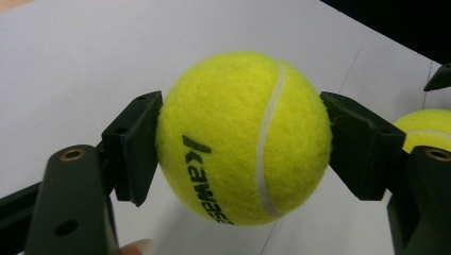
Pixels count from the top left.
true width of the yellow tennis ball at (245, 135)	0.06 m.
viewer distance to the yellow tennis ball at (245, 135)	0.07 m.
